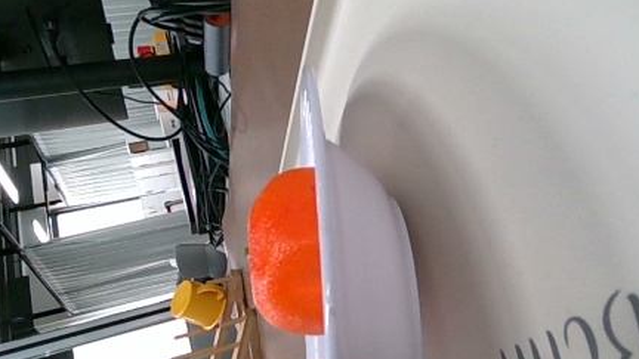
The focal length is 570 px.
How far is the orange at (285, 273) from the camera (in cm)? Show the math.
Actual span ≈ 6.5 cm
Endpoints: (280, 173), (288, 330)
Apparent span = √((288 - 280)² + (330 - 173)²) = 157 px
Distance = focal length × actual span / apparent span = 570 × 6.5 / 157 = 23.6 cm
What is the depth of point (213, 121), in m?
0.880
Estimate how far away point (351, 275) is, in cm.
17.0
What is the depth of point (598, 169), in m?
0.138
